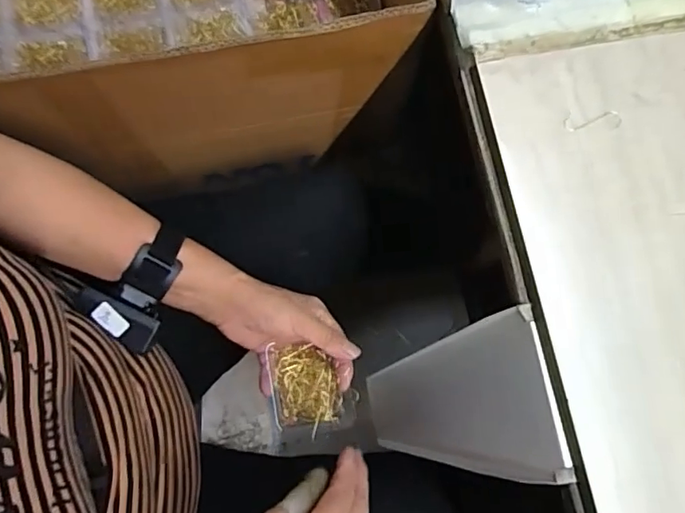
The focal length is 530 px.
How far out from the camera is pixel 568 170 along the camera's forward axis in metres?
0.385

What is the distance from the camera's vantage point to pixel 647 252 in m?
0.371

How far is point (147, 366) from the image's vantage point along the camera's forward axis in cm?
44.7

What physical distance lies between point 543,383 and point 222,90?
1.169 ft

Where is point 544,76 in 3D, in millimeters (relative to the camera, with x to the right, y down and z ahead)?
(150, -134, 396)

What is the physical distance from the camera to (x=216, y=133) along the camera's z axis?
55.2 cm

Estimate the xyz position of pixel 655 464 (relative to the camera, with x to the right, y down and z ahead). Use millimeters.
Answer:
(200, 134, 341)

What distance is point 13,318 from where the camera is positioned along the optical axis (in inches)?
10.94

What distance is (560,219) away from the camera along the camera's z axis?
0.382m

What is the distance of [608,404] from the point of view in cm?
35.3

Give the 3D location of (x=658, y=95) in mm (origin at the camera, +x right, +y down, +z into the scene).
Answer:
(234, -120, 394)

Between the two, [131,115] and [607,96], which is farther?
[131,115]

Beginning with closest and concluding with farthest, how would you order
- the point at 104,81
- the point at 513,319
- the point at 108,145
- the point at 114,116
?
the point at 513,319
the point at 104,81
the point at 114,116
the point at 108,145

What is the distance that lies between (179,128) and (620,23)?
0.397 m

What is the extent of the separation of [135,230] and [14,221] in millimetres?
82

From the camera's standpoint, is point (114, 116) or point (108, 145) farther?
point (108, 145)

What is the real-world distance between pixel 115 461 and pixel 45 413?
11.0cm

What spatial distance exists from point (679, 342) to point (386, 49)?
1.056ft

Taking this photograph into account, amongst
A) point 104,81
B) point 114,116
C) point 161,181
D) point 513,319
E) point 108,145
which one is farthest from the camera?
point 161,181

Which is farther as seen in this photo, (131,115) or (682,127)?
(131,115)

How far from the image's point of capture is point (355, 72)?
49.2cm

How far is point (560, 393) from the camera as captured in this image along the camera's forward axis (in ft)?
1.171

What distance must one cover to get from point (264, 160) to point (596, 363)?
0.442 m
